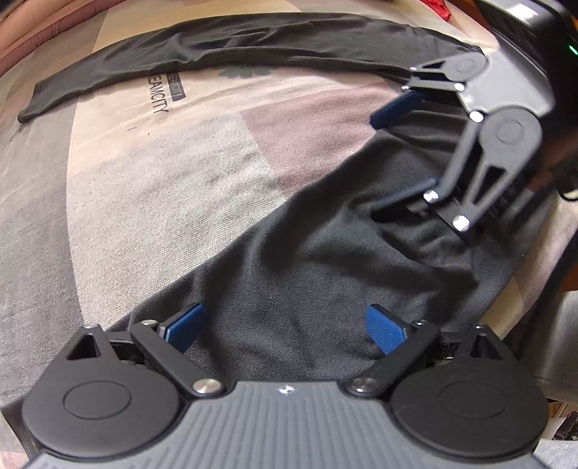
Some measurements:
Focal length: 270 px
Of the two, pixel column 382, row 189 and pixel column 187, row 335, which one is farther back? pixel column 382, row 189
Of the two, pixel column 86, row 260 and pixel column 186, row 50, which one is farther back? pixel column 186, row 50
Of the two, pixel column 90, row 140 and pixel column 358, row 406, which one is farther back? pixel column 90, row 140
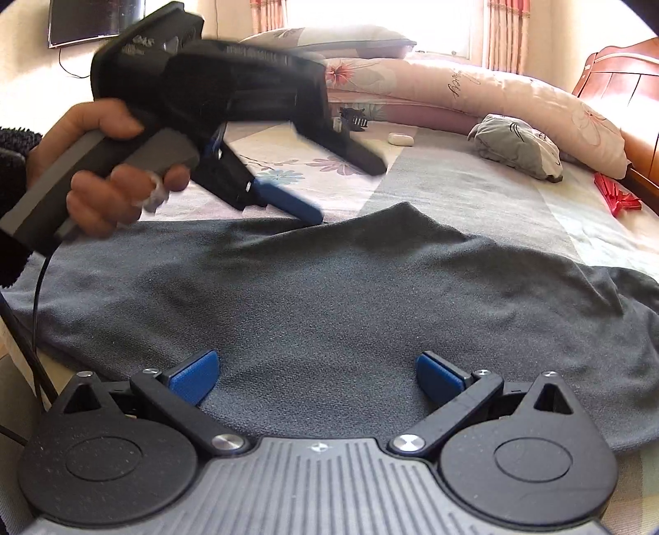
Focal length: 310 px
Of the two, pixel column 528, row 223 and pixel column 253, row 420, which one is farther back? pixel column 528, row 223
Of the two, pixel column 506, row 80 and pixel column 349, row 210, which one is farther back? pixel column 506, row 80
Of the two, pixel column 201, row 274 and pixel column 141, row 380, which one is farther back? pixel column 201, row 274
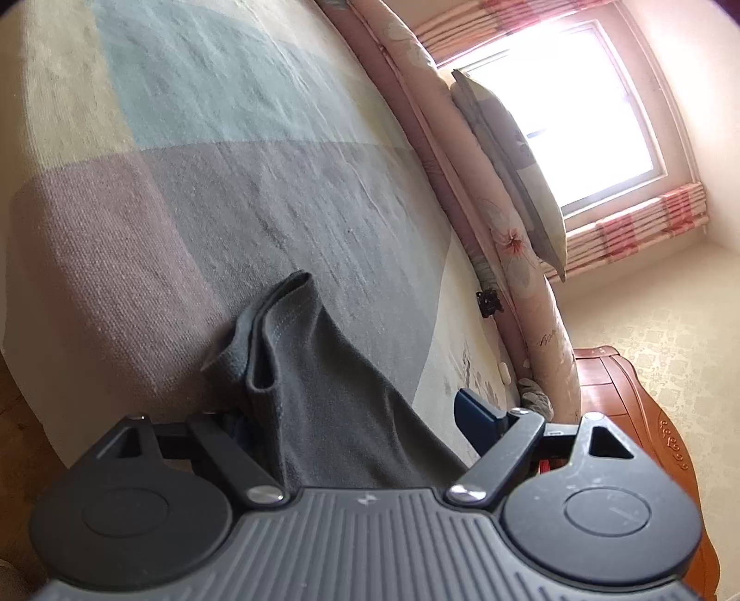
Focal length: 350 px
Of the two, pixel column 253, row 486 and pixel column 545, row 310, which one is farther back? pixel column 545, row 310
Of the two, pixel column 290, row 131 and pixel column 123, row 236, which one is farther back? pixel column 290, row 131
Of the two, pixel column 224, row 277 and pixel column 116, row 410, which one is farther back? pixel column 224, row 277
